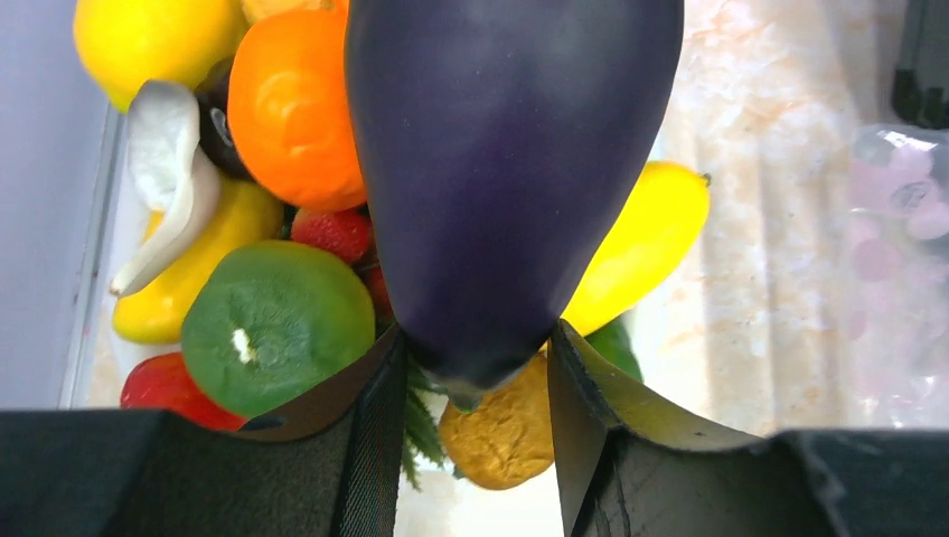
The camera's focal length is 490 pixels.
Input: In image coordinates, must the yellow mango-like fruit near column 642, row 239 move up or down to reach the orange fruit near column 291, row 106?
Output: up
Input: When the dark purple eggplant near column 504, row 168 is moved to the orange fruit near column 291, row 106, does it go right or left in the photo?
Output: left
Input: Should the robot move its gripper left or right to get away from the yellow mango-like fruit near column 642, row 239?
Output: left
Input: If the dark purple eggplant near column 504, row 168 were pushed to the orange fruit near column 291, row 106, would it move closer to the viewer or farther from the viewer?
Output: farther
